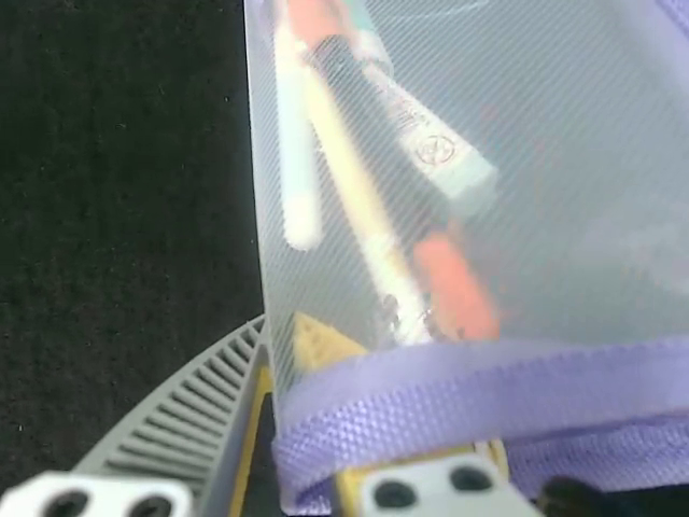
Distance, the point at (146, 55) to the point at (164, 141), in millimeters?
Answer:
Just about 38 millimeters.
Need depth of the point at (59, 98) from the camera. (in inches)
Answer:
That's 8.9 inches.
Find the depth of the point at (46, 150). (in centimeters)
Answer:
23.2 centimeters, roughly.
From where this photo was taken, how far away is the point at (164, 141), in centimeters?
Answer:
Estimated at 23.1 centimeters.
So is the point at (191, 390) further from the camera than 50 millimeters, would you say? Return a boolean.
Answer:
true
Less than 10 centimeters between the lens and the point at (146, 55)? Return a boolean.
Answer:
false
